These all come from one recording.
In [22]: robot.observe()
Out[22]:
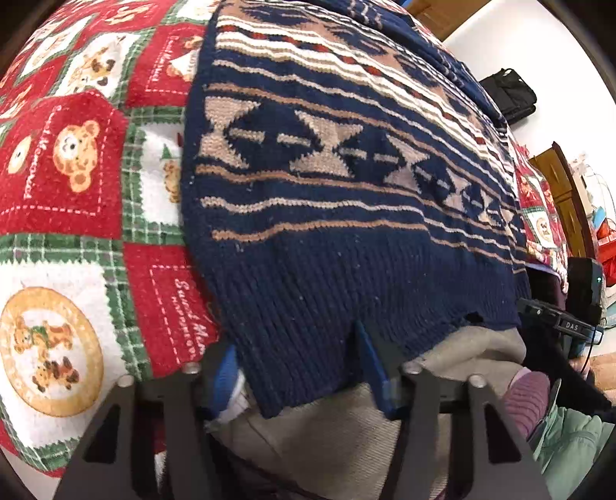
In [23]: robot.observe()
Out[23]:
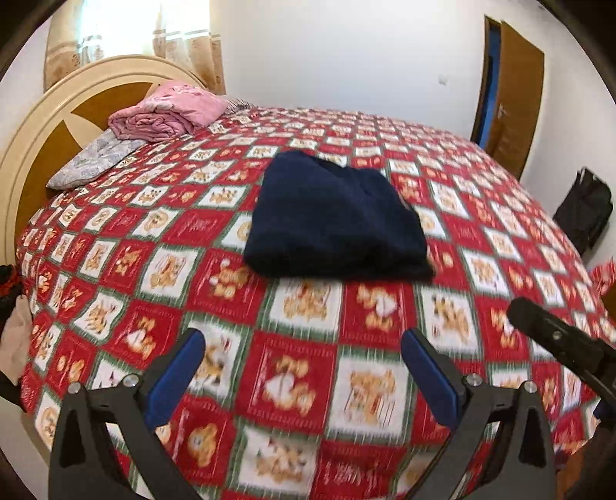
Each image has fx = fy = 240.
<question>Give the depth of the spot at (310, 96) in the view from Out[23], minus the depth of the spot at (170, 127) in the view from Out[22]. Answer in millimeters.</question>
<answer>1644 mm</answer>
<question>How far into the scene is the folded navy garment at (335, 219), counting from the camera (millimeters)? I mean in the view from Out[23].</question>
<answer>268 mm</answer>
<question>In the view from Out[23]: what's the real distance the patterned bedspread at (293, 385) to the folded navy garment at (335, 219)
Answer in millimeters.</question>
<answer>184 mm</answer>
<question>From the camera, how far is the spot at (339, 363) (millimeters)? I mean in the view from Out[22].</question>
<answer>115 mm</answer>
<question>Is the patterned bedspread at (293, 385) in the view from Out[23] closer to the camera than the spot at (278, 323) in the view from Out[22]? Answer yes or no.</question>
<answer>no</answer>
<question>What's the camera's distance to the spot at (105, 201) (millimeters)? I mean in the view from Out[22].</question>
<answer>80 mm</answer>
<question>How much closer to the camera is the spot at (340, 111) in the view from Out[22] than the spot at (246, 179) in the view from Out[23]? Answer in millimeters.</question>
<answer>331 mm</answer>
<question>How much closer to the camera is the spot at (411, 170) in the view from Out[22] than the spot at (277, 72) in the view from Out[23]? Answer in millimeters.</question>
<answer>1416 mm</answer>
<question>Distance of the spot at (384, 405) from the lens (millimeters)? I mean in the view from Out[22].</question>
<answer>68 mm</answer>
